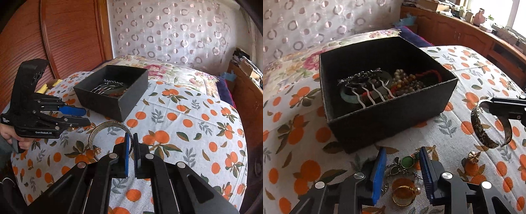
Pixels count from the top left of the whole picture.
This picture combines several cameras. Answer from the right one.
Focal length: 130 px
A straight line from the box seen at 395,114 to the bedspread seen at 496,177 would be 141 mm long.
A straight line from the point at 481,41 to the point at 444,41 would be 486 mm long.
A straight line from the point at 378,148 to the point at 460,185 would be 89 mm long.
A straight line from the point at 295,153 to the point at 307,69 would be 828 mm long.
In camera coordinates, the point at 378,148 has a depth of 130 mm.
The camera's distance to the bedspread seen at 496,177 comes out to 104 mm.
